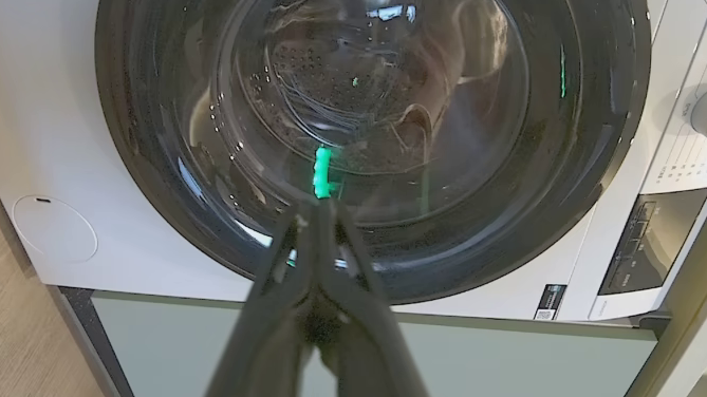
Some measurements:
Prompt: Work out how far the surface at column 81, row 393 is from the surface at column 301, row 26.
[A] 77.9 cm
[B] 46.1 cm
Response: [A]

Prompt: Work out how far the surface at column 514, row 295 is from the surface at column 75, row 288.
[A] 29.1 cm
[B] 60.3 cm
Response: [B]

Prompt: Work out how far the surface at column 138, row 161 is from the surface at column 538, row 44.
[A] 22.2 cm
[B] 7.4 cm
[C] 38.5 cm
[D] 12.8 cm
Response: [C]

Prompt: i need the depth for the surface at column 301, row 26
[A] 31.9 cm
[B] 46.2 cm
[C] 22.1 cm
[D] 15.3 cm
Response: [B]

